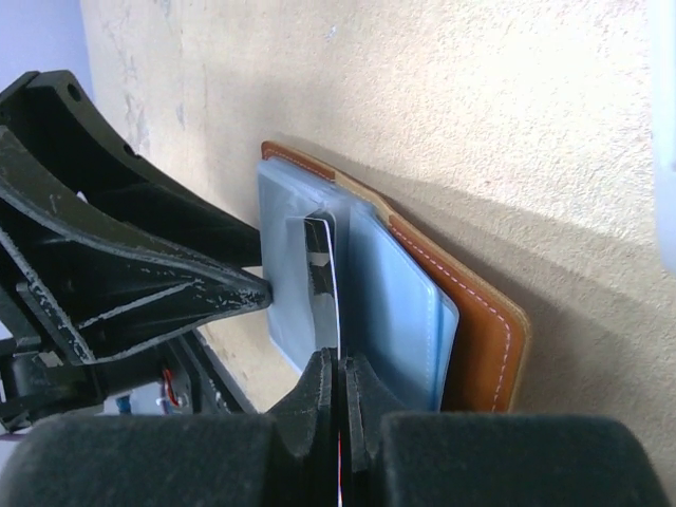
[request] What's the distance between the surface at (69, 78) and the surface at (43, 255)?
A. 4 cm
B. 8 cm
[reply] B
[request] How far back from the surface at (86, 484) is the surface at (69, 78) along the optical axis?
A. 5 cm
B. 16 cm
C. 9 cm
[reply] B
[request] Need depth of the surface at (481, 115) from the camera.
A. 12 cm
B. 6 cm
[reply] A
[request] Give me the depth of the surface at (43, 255).
A. 17 cm
B. 10 cm
[reply] A
[request] What's the depth to the surface at (279, 380)?
A. 7 cm
B. 27 cm
C. 56 cm
D. 13 cm
[reply] B
[request] Distance of the surface at (668, 361) from camera < 22 cm?
A. Yes
B. No
[reply] A
